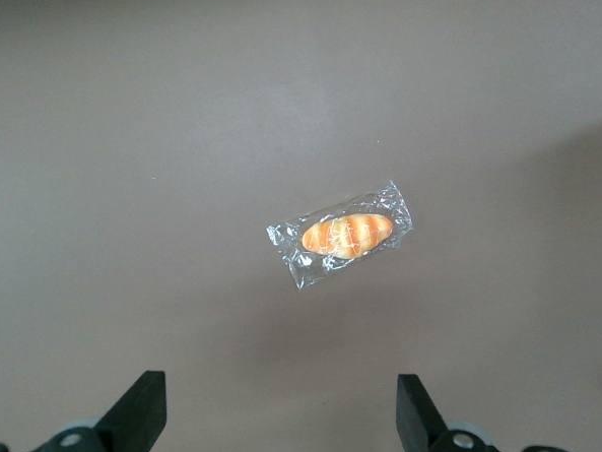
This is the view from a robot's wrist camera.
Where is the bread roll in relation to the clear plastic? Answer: The bread roll is inside the clear plastic wrapper.
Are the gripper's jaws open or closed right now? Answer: The gripper is open, with its two jaws spread well apart.
So how far away from us is the bread roll at (344, 235) in this picture? Answer in a sentence. Answer: The bread roll at (344, 235) lies at roughly 23.4 in from the camera.
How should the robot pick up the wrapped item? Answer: Gently, around the middle, without squeezing hard.
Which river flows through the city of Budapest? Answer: The Danube flows through Budapest.
